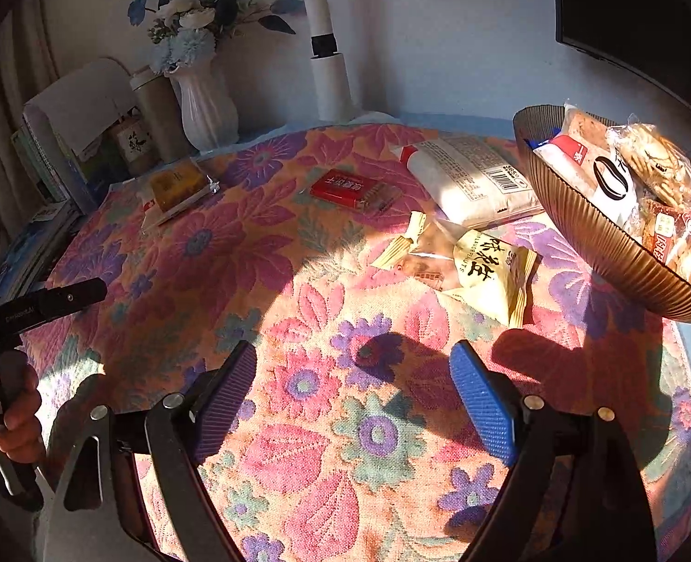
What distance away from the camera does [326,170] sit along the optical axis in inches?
10.97

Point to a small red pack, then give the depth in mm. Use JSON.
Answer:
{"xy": [349, 190], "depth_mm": 235}

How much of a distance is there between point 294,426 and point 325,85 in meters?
0.38

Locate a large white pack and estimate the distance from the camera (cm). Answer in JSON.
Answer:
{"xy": [470, 181], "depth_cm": 20.6}

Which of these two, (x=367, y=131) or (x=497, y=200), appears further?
(x=367, y=131)

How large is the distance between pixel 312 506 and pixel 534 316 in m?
0.16

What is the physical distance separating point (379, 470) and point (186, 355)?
14.0cm

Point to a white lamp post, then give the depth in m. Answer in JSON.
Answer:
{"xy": [326, 60], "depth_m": 0.285}

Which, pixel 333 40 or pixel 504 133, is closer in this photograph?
pixel 333 40

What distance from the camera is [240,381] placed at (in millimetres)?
96

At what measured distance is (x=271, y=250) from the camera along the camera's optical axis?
0.22m

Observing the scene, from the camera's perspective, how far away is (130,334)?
18.5 centimetres

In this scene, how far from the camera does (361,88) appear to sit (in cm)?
38.1

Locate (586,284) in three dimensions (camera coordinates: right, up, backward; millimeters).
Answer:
(173, -4, -152)

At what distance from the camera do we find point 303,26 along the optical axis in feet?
0.99

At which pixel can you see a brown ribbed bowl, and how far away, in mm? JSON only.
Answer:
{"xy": [595, 246], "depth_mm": 117}

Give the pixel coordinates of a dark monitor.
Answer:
(636,23)

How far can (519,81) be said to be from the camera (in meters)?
0.31

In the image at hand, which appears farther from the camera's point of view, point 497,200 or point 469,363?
point 497,200

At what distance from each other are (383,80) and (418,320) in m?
0.39

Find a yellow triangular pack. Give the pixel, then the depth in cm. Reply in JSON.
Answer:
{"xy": [493, 273], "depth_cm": 14.0}

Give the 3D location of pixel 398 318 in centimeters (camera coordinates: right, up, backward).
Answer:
(3.2, -2.2, -16.6)

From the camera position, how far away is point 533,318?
0.15 meters
